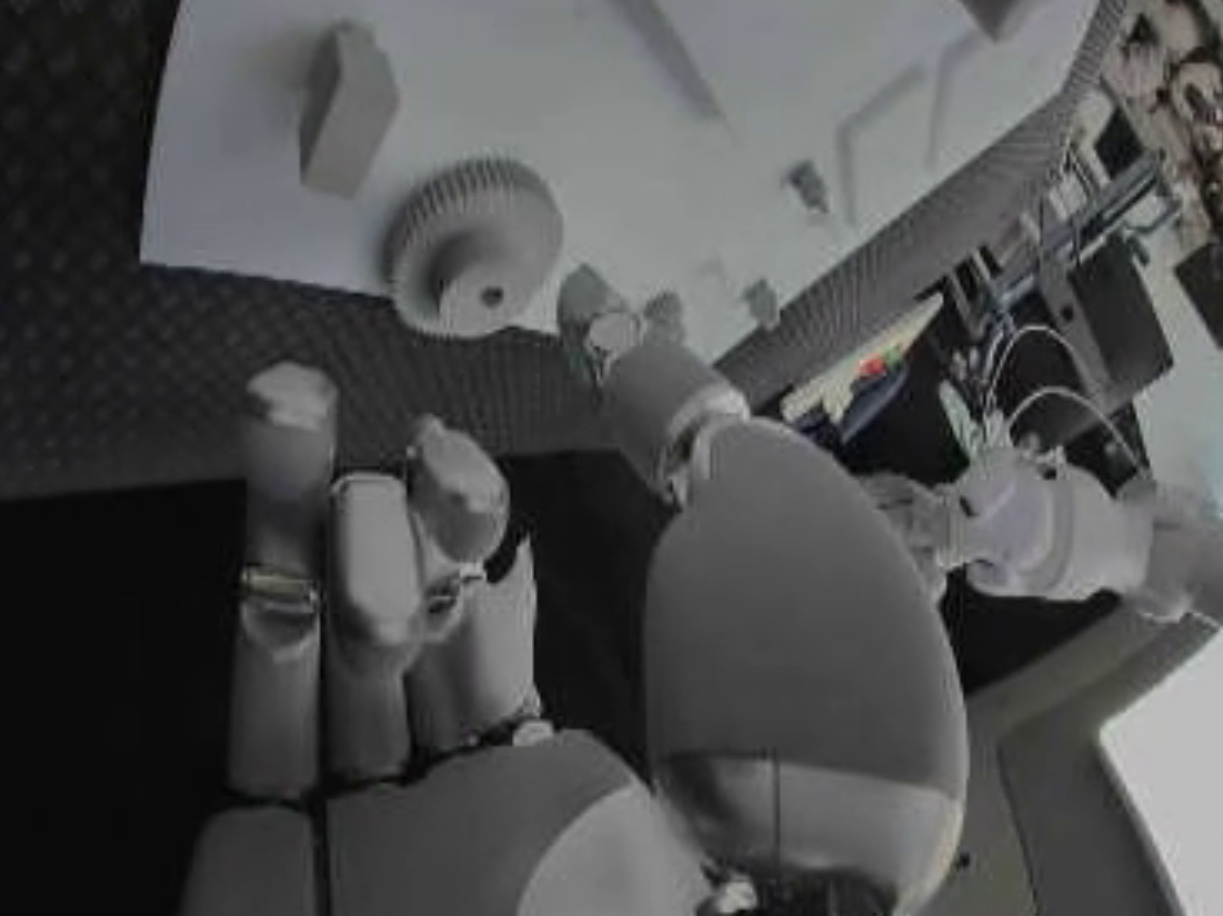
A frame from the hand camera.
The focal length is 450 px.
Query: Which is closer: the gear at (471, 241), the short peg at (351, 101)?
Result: the short peg
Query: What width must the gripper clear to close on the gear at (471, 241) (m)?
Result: around 0.056 m
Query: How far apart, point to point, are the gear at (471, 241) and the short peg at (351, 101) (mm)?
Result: around 60 mm
